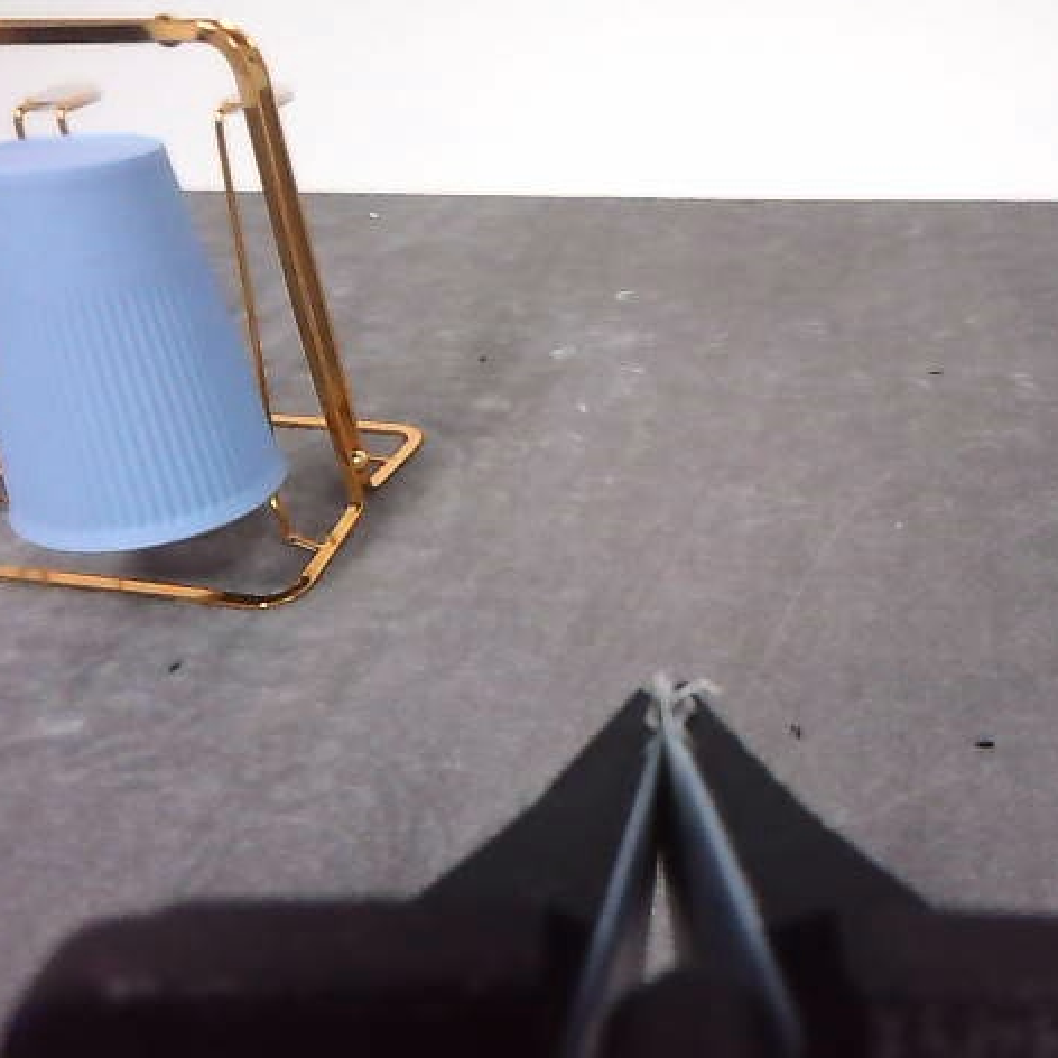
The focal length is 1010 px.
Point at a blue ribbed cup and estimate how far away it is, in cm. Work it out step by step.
Location: (135, 442)
Endpoints: (76, 135), (158, 543)
Apparent span = √((158 - 76)² + (543 - 135)²) = 416 px
Actual span ≈ 11.8 cm
Depth = focal length × actual span / apparent span = 1010 × 11.8 / 416 = 28.6 cm
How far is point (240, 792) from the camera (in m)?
0.277
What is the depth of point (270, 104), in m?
0.320
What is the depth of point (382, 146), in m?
0.747
